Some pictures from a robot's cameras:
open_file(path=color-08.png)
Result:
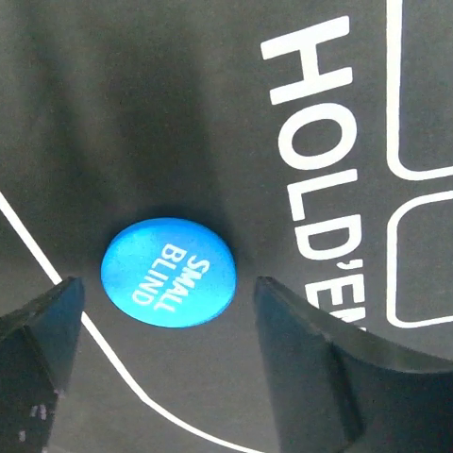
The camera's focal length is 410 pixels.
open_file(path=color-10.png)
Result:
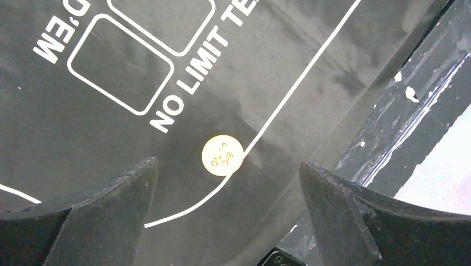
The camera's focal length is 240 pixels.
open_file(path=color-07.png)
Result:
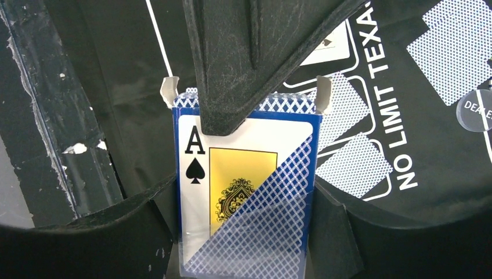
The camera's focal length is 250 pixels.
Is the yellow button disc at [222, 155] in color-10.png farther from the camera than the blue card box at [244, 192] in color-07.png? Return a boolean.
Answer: True
